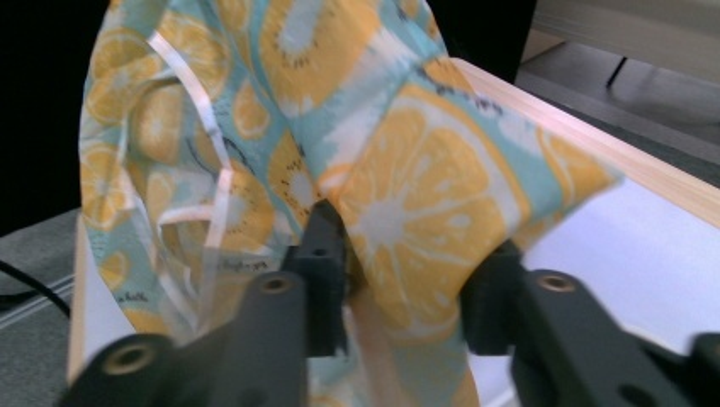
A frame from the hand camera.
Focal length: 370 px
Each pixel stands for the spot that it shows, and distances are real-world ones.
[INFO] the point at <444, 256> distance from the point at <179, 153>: 5 inches
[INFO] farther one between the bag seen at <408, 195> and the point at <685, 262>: The point at <685, 262>
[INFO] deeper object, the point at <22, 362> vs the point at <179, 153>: The point at <22, 362>
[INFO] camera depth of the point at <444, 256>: 3 inches
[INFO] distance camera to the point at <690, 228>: 12 inches
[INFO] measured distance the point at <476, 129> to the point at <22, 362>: 59 inches
